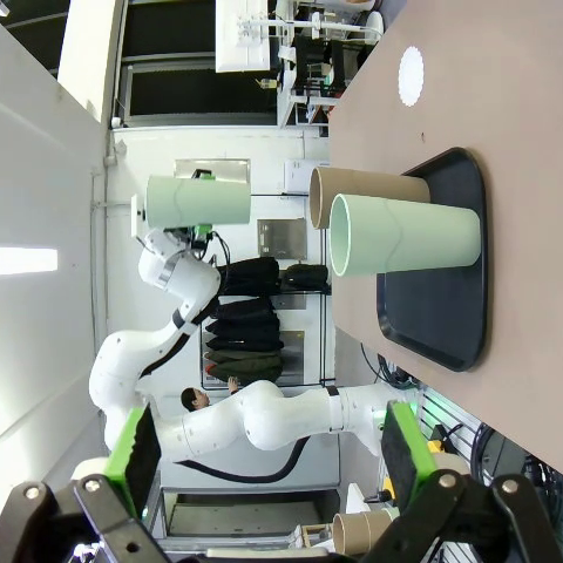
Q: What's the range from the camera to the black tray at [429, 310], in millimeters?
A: 555 mm.
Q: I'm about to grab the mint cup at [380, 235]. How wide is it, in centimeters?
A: 7.2 cm.
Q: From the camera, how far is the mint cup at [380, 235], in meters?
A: 0.398 m.
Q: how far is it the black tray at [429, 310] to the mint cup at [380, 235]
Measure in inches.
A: 8.3 in.
